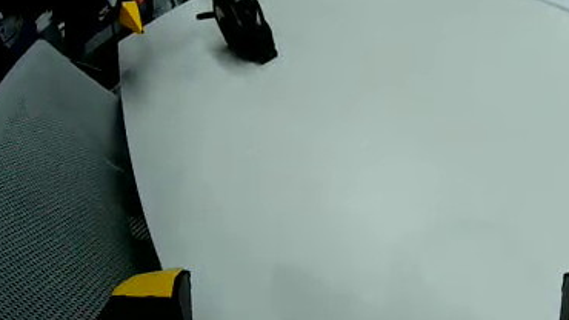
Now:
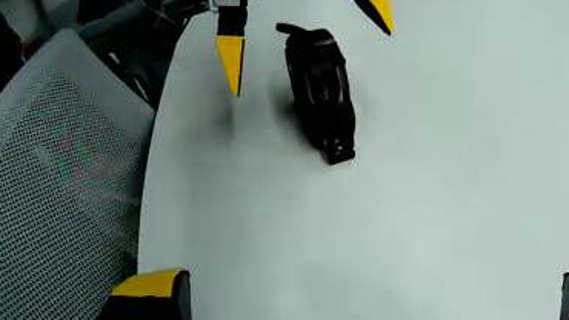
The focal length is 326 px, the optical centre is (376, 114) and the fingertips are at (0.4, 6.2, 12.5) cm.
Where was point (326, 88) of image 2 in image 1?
[247, 10]
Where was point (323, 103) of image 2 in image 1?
[247, 20]
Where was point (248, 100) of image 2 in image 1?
[190, 58]
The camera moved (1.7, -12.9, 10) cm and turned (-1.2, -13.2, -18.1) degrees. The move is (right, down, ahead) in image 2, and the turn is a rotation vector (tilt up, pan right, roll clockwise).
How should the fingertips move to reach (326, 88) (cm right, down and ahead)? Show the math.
Same point in image 1: (247, 10)
Lens distortion: too large to triangulate
Depth by eye ≈ 25.8 cm
Right of the camera = (x - centre x) * depth / focal length = (326 - 376) * 25.8 / 326 = -4.0 cm
Down from the camera = (y - centre y) * depth / focal length = (88 - 114) * 25.8 / 326 = -2.1 cm
Offset = (right, down, depth) - fingertips = (-4.0, -2.1, 25.8) - (0.4, 6.2, 12.5) = (-4.4, -8.3, 13.3) cm
Between the fingers? no
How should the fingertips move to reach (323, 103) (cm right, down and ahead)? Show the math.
Same point in image 1: (247, 20)
Lens distortion: too large to triangulate
Depth by eye ≈ 26.1 cm
Right of the camera = (x - centre x) * depth / focal length = (323 - 376) * 26.1 / 326 = -4.2 cm
Down from the camera = (y - centre y) * depth / focal length = (103 - 114) * 26.1 / 326 = -0.9 cm
Offset = (right, down, depth) - fingertips = (-4.2, -0.9, 26.1) - (0.4, 6.2, 12.5) = (-4.6, -7.1, 13.6) cm
Between the fingers? no
